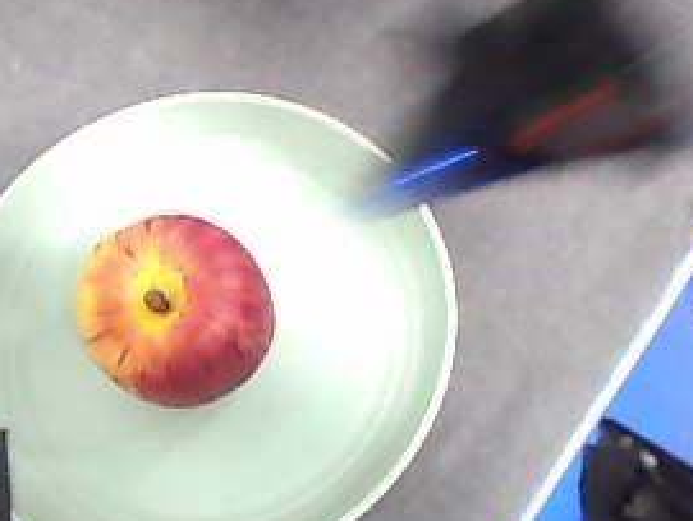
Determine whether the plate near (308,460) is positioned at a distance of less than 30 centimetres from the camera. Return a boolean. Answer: false
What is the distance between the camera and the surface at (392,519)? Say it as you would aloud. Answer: forty-three centimetres
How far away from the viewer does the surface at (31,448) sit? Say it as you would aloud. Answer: forty-five centimetres
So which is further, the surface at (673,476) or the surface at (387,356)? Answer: the surface at (387,356)
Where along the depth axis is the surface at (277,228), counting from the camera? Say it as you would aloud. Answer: forty-eight centimetres
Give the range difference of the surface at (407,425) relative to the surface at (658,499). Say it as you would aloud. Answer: thirty-two centimetres
